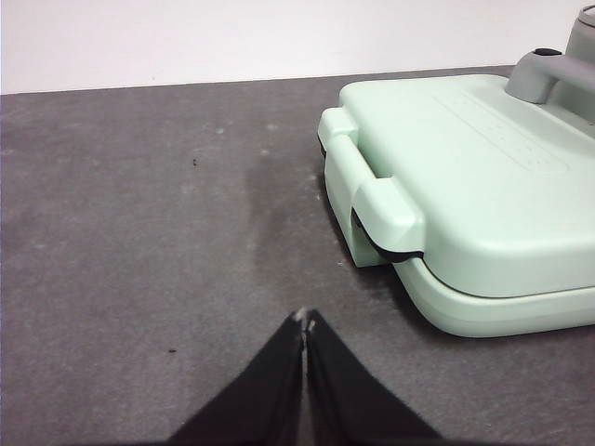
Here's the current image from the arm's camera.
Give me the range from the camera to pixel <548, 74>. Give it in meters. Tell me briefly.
0.306 meters, roughly.

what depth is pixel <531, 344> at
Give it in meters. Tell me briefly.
0.253 meters.

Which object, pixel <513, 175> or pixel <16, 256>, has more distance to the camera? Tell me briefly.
Pixel <16, 256>, I'd say.

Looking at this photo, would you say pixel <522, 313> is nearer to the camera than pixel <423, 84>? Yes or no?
yes

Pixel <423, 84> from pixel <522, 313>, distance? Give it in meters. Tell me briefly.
Roughly 0.231 meters in a straight line.

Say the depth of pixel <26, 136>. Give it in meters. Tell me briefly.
Depth: 0.501 meters.

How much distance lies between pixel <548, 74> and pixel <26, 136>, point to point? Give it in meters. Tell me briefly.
Looks like 0.541 meters.

